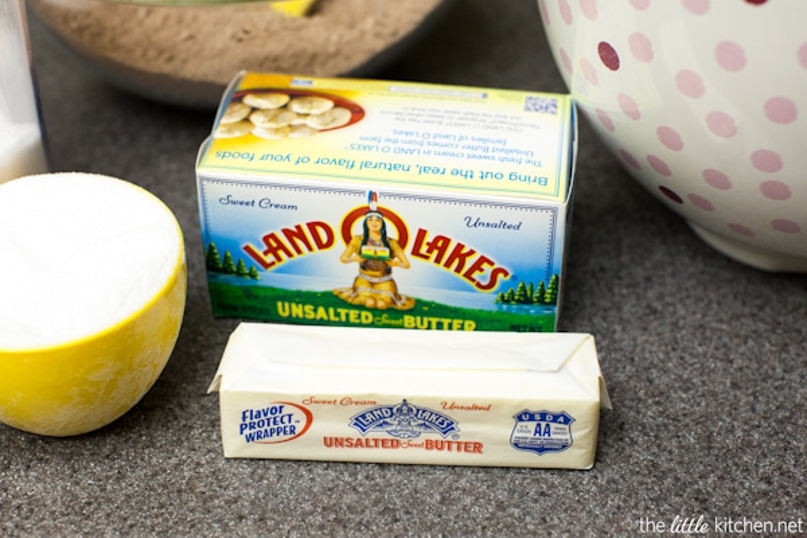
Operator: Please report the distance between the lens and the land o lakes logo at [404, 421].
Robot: Roughly 53.0 cm
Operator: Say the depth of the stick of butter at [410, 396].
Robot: Roughly 52.3 cm
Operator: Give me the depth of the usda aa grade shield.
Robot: Roughly 52.8 cm
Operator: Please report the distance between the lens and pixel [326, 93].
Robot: Roughly 60.3 cm
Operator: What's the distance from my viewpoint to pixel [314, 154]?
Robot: Roughly 56.7 cm
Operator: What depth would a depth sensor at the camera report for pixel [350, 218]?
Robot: Roughly 56.2 cm
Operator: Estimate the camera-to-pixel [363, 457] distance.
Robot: Roughly 54.1 cm
